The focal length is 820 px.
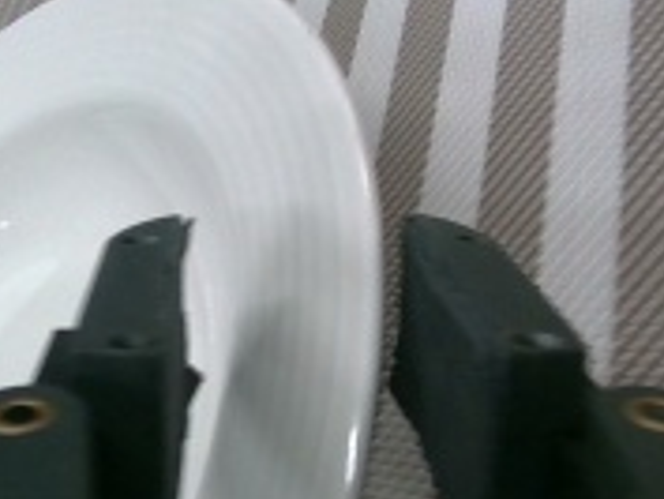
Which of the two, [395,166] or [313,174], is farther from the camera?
[395,166]

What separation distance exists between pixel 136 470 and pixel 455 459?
31 mm

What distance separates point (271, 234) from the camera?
116 mm

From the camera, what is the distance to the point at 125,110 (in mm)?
166

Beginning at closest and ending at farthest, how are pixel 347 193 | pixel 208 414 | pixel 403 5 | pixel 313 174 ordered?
pixel 347 193 < pixel 313 174 < pixel 208 414 < pixel 403 5

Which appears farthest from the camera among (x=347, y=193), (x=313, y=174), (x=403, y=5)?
(x=403, y=5)

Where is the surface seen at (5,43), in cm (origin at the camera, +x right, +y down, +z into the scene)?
(-8.3, -5.3, 19.8)

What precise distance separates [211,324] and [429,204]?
4.7cm

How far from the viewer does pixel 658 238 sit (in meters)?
0.120

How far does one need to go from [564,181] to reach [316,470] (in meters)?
0.066

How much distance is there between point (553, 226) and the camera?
130 mm

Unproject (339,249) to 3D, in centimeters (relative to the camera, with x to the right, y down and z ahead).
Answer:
(0.0, 0.0, 8.8)

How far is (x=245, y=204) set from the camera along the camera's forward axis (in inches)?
4.71

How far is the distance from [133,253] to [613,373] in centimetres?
6.6

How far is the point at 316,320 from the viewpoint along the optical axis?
3.98 inches

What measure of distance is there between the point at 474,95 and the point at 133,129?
2.69 inches

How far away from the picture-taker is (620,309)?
11.8cm

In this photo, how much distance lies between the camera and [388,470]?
0.126 meters

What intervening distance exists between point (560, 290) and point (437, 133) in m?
0.041

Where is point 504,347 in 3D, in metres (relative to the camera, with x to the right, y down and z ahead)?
(0.015, 0.008, 0.073)

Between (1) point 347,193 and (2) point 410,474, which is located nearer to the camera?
(1) point 347,193

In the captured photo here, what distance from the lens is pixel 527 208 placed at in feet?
0.439

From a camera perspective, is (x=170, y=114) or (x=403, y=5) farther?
(x=403, y=5)
